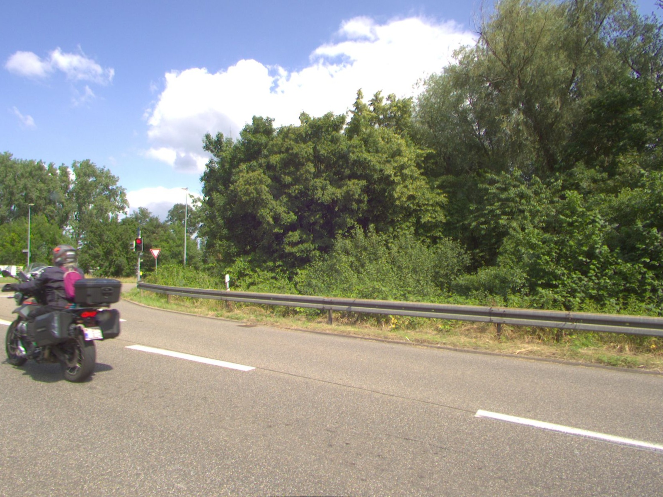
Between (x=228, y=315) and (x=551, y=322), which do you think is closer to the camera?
(x=551, y=322)

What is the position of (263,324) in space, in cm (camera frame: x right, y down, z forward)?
(-185, 197, 1083)

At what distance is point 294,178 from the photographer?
21.6m

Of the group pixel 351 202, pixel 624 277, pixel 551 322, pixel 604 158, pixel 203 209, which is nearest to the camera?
pixel 551 322

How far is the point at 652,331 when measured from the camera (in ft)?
22.9

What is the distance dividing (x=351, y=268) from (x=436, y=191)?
28.8 ft

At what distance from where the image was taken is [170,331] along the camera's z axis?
29.5ft

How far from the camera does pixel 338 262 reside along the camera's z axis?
18649mm

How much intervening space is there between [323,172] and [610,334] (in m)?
19.7

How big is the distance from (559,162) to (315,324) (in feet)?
52.4

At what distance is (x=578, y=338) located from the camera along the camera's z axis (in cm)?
836

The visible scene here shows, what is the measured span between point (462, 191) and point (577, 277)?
15.5 m

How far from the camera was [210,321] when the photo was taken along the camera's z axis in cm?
1144

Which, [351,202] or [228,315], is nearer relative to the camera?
[228,315]

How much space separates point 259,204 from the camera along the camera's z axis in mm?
21505

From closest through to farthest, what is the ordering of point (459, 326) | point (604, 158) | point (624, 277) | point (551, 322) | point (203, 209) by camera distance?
point (551, 322), point (459, 326), point (624, 277), point (604, 158), point (203, 209)

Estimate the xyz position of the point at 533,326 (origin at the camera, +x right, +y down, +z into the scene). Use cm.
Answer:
(378, 142, 785)

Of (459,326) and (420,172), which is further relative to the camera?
(420,172)

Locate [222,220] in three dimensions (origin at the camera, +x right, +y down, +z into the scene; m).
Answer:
(-7.17, -1.75, 26.28)

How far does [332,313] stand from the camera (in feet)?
35.2

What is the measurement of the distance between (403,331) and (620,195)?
31.0ft

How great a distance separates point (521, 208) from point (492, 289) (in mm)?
7311

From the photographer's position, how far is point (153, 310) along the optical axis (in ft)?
44.9
